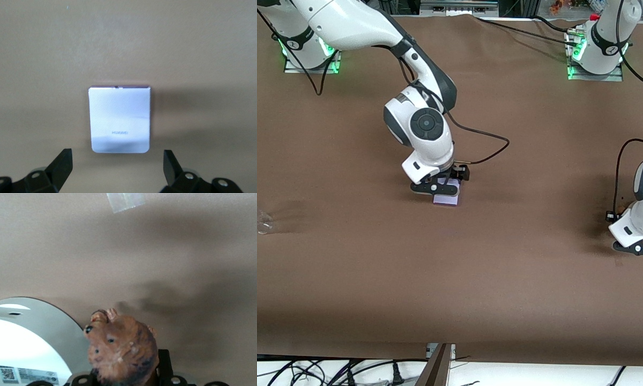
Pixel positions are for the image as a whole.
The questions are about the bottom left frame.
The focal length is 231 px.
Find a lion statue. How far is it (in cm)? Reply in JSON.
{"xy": [123, 351], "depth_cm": 11.4}
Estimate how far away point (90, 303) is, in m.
0.18
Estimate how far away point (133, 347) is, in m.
0.12
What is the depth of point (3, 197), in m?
0.17
